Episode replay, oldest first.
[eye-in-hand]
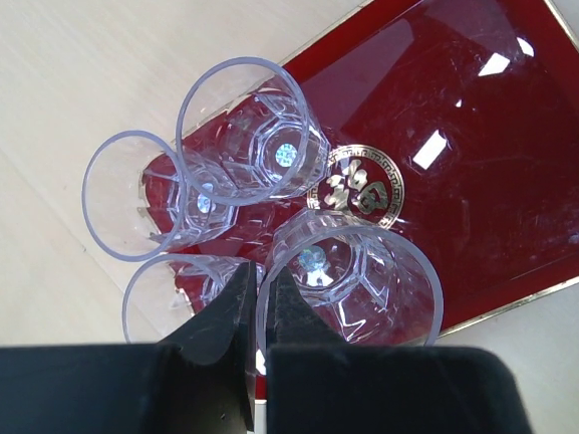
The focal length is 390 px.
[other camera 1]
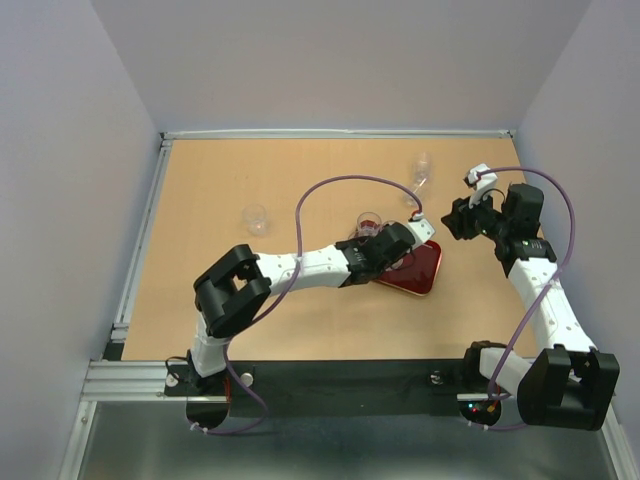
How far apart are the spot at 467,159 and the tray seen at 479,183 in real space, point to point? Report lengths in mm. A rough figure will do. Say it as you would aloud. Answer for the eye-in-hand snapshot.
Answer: fourteen millimetres
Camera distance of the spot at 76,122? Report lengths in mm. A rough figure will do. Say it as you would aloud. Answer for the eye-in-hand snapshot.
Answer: two hundred ninety-nine millimetres
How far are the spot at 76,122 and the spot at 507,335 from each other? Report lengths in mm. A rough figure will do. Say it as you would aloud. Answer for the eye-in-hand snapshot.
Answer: three hundred twenty-one millimetres
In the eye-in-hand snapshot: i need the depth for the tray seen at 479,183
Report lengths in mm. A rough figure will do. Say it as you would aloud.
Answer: two hundred one millimetres
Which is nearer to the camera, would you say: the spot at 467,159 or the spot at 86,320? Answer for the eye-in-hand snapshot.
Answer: the spot at 467,159
